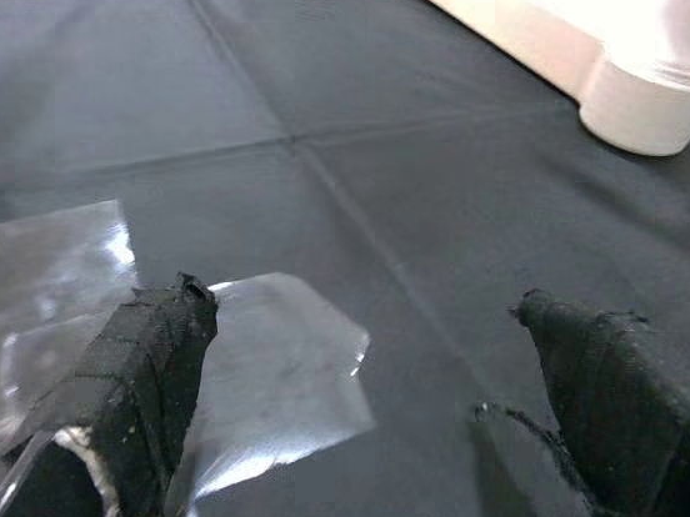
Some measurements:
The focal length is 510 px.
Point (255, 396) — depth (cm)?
14.3 cm

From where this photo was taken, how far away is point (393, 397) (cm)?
15.1 cm

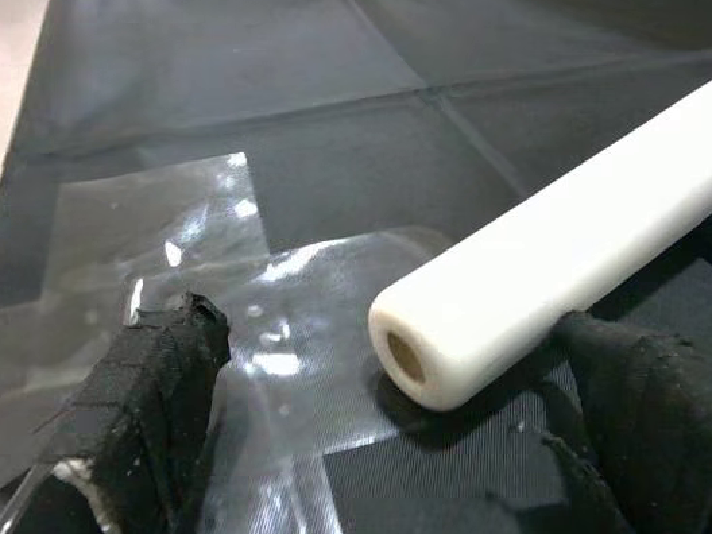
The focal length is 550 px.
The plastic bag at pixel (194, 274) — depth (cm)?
16.2 cm

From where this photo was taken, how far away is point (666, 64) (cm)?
25.8 cm

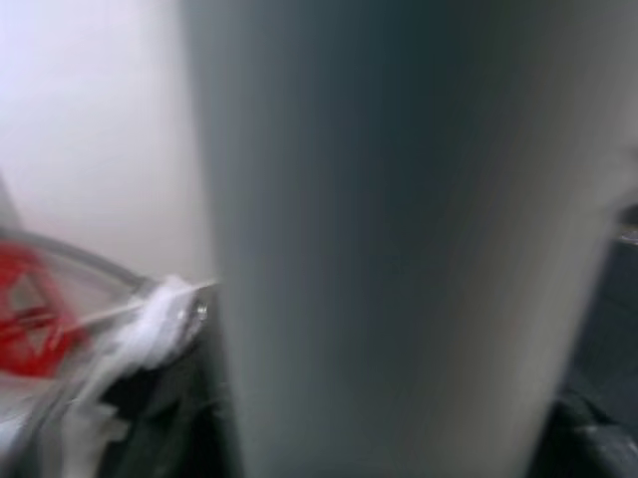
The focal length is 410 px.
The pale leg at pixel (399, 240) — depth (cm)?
5.1 cm

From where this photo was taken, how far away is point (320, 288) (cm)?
5.6 cm

